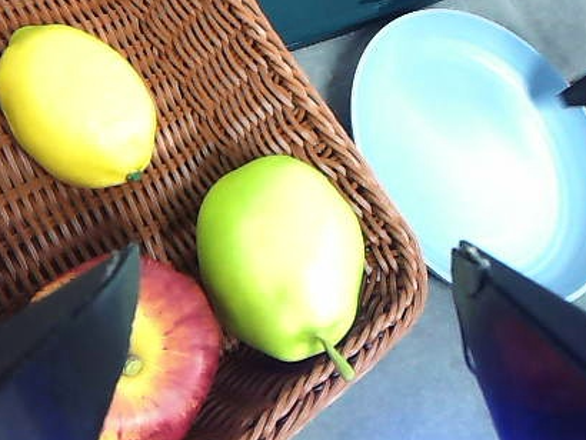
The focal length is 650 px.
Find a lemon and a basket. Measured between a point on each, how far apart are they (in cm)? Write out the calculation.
Lemon: at (76, 106), depth ~ 26.4 cm
Basket: at (202, 5), depth ~ 33.1 cm
Difference across the image ~ 6.8 cm
Depth difference = 33.1 - 26.4 = 6.7 cm
Straight-line distance = sqrt(difference across the image**2 + depth difference**2) = sqrt(6.8**2 + 6.7**2) = 9.5 cm
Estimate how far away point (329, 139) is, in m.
0.310
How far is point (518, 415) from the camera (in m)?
0.054
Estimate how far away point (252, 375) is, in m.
0.082
